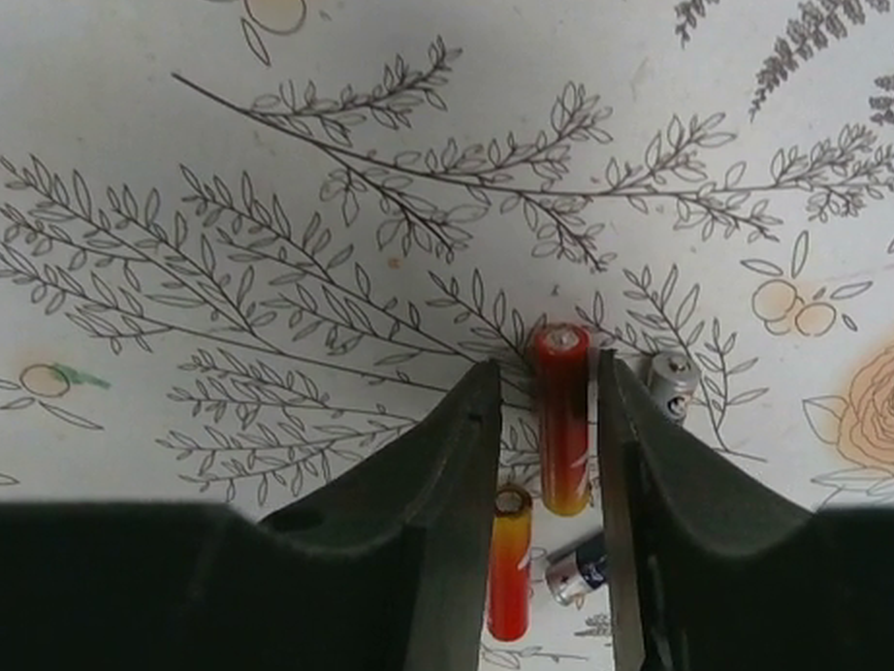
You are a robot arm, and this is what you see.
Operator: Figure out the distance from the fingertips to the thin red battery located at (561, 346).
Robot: 0.007 meters
